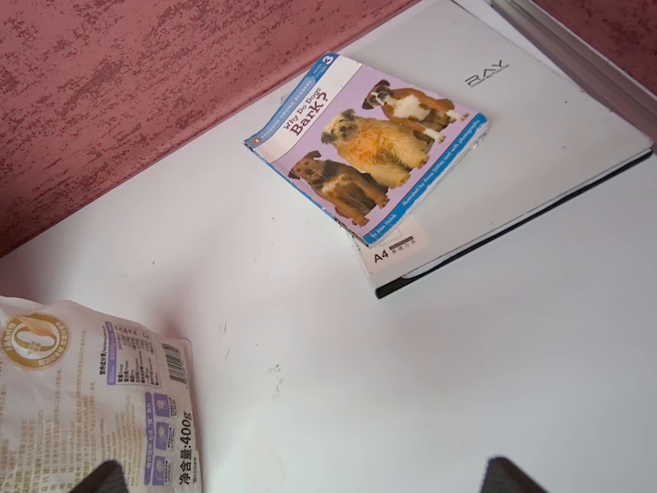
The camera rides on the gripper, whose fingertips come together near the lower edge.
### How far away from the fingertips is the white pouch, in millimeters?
247 mm

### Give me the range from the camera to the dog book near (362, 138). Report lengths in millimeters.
389 mm

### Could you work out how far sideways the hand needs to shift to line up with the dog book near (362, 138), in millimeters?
63 mm right

